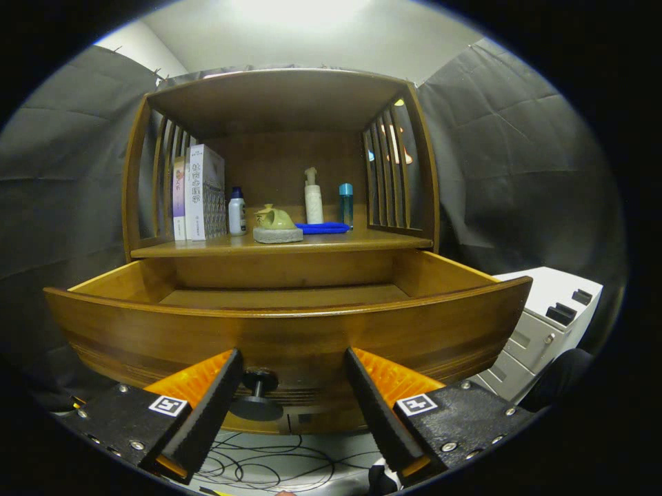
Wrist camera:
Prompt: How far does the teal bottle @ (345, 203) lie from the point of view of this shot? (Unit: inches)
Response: 23.0

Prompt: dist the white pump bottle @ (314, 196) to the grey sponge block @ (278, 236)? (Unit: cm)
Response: 27.8

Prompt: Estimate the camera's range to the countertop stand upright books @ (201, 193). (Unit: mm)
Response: 410

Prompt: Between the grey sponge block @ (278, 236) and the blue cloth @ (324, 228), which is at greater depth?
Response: blue cloth

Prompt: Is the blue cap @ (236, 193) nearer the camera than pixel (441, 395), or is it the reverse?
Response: pixel (441, 395)

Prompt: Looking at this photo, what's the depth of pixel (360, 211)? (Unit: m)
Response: 0.693

